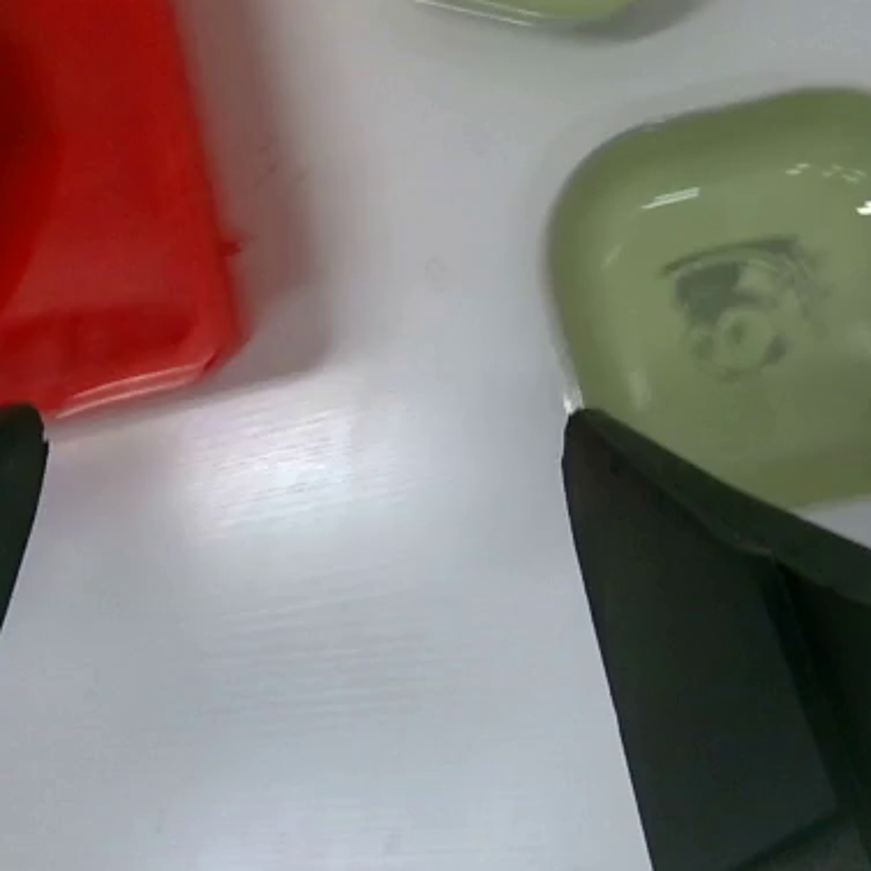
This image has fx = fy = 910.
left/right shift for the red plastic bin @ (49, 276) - 12.6 cm left.
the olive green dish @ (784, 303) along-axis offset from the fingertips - 14.0 cm.
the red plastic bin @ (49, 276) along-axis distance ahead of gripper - 19.8 cm.
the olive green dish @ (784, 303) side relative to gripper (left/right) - Right.
